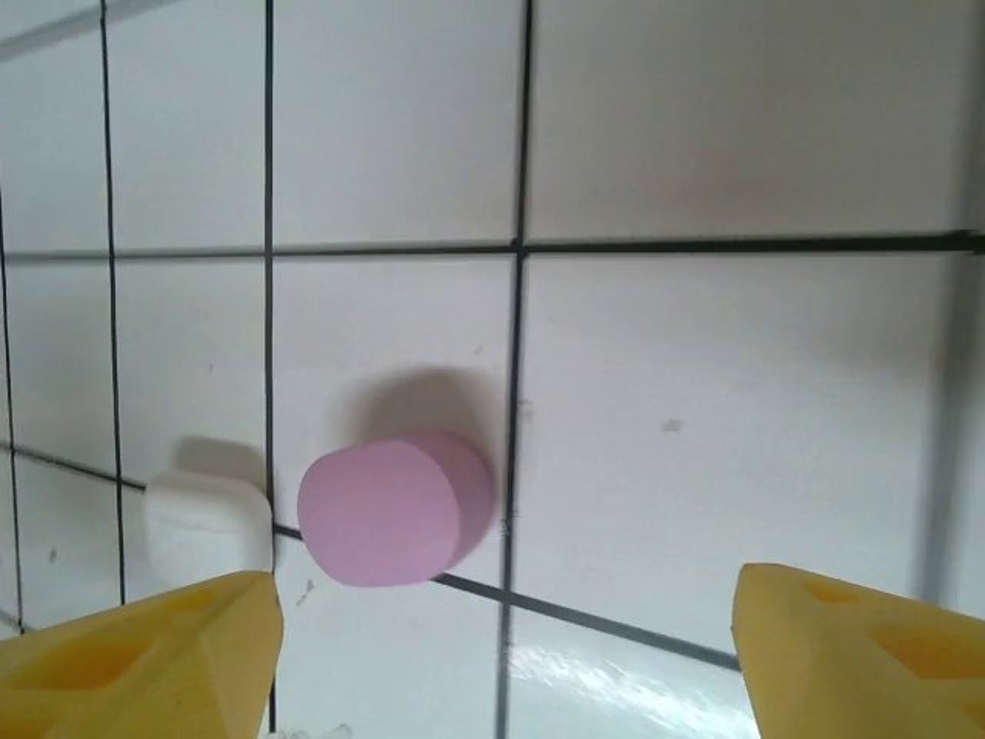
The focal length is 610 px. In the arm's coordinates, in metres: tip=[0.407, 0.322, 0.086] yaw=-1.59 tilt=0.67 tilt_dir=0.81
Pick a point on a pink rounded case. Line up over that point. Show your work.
Pink rounded case: at (396, 508)
Where the gripper would land: (645, 501)
Error right in the image ~ -0.060 m
Error up in the image ~ -0.002 m
Image right, in the arm's axes = (cos(yaw), sin(yaw)) = (cos(-1.59), sin(-1.59)) = (-0.019, -1.000)
Image up, in the arm's axes = (-sin(yaw), cos(yaw)) = (1.000, -0.019)
Move = error right * image right + error up * image up = -0.060 * (-0.019, -1.000) + (-0.002) * (1.000, -0.019) = (-0.001, 0.060) m
Goal = tip + move = (0.407, 0.322) + (-0.001, 0.060) = (0.406, 0.382) m
Length of the move = sqrt((-0.001)**2 + 0.060**2) = 0.060 m
Lined up to begin with (within 0.02 m)? 0.060 >= 0.02, so no
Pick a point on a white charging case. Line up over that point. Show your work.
White charging case: at (208, 527)
Where the gripper would land: (645, 501)
Error right in the image ~ -0.155 m
Error up in the image ~ -0.022 m
Image right, in the arm's axes = (cos(yaw), sin(yaw)) = (cos(-1.59), sin(-1.59)) = (-0.019, -1.000)
Image up, in the arm's axes = (-sin(yaw), cos(yaw)) = (1.000, -0.019)
Move = error right * image right + error up * image up = -0.155 * (-0.019, -1.000) + (-0.022) * (1.000, -0.019) = (-0.019, 0.155) m
Goal = tip + move = (0.407, 0.322) + (-0.019, 0.155) = (0.388, 0.477) m
Length of the move = sqrt((-0.019)**2 + 0.155**2) = 0.156 m
Lined up to begin with (within 0.02 m)? 0.156 >= 0.02, so no
